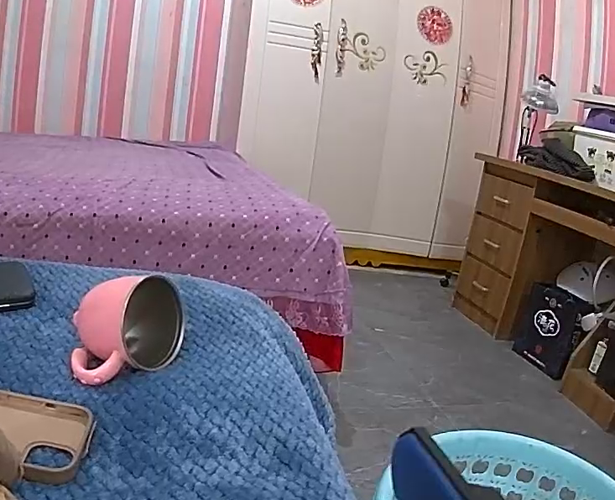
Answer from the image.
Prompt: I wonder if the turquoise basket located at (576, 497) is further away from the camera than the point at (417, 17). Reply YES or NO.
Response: NO

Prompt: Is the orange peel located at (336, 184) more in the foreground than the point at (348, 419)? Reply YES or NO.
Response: This photo doesn't show any orange peel.

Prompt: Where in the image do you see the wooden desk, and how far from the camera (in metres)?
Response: (561, 242), 2.08 meters

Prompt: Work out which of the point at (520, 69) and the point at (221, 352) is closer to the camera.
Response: the point at (221, 352)

